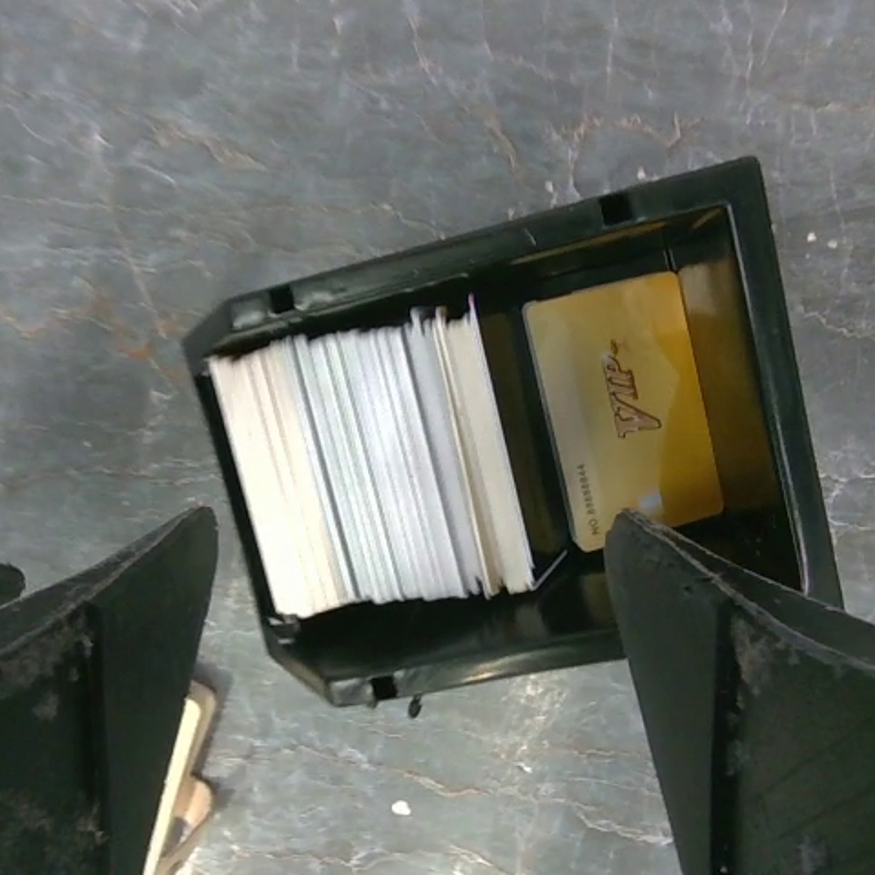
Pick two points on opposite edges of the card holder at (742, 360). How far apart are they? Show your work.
Actual span ≈ 11.8 cm
Opposite edges: (466, 236), (572, 664)
Span in the image = √((572 - 466)² + (664 - 236)²) = 441 px
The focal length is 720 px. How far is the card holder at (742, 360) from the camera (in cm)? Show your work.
Depth = focal length × actual span / span in the image = 720 × 11.8 / 441 = 19.3 cm
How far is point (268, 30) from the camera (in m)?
0.261
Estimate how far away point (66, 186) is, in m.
0.282
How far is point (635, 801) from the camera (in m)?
0.279
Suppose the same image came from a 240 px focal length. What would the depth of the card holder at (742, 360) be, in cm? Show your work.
Depth = focal length × actual span / span in the image = 240 × 11.8 / 441 = 6.4 cm
